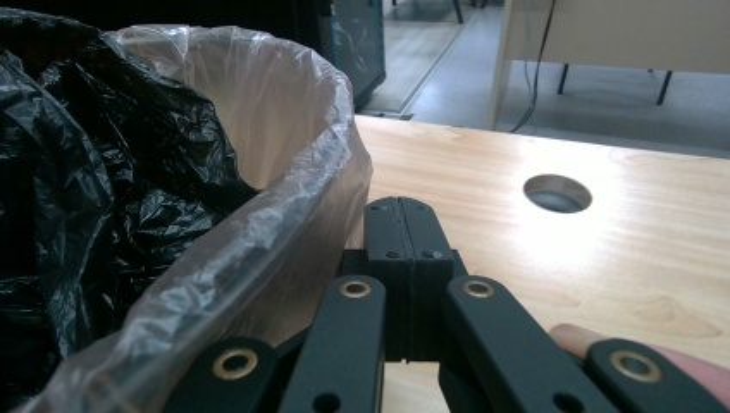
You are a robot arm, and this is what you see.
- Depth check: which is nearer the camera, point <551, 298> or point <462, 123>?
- Point <551, 298>
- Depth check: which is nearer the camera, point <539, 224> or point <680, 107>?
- Point <539, 224>
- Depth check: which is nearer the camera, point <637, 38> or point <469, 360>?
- Point <469, 360>
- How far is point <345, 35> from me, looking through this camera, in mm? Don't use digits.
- One thousand five hundred thirty-two millimetres
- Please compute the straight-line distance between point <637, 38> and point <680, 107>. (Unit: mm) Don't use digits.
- Seven hundred fifty-eight millimetres
